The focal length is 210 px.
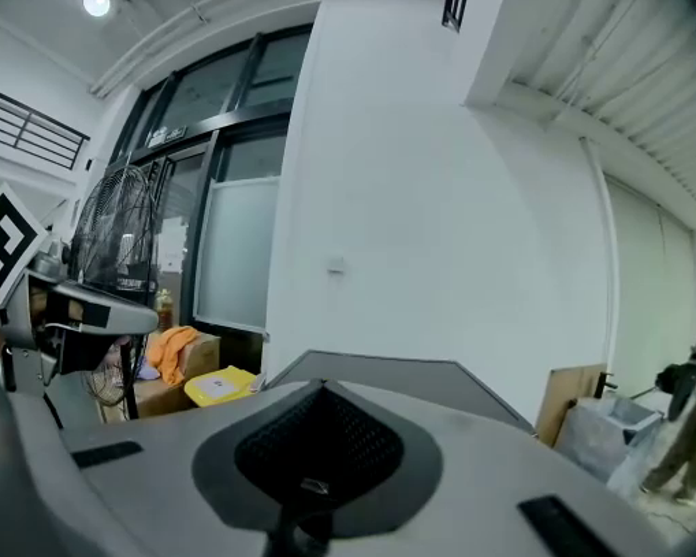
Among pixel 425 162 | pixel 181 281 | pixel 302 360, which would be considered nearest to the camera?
pixel 302 360

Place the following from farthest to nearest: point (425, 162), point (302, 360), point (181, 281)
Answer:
point (181, 281) → point (425, 162) → point (302, 360)

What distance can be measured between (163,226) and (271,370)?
182.9 cm

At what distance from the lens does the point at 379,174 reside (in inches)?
42.63

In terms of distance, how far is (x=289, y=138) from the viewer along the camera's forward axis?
114.0cm

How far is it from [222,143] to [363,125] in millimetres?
1460

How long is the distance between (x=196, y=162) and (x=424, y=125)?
2.072m

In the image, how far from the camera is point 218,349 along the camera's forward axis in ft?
4.079

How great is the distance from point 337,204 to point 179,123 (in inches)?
105.77

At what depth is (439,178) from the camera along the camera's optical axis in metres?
1.055

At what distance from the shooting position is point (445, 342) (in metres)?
0.990

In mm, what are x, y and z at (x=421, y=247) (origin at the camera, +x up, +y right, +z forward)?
(160, 377, 1036)

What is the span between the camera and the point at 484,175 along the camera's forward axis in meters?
1.035

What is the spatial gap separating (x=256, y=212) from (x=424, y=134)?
51.32 inches

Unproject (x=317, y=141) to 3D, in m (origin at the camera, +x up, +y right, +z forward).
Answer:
(0.837, -0.169, 1.131)

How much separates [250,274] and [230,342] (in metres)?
0.596

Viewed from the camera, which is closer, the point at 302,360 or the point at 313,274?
the point at 302,360

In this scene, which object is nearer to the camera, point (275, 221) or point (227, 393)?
point (227, 393)

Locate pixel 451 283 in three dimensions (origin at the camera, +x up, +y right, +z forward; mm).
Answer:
(-26, 527, 1010)

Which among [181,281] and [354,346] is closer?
[354,346]

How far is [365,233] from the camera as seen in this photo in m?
1.065

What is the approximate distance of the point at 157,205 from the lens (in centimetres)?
160.9

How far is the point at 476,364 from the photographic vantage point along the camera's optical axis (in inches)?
37.99
